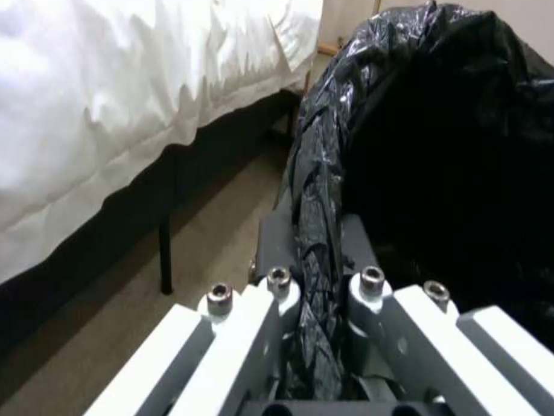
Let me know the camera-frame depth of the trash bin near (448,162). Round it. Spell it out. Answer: Nineteen centimetres.
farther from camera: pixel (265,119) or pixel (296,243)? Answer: Pixel (265,119).
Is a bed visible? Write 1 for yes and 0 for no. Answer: 1
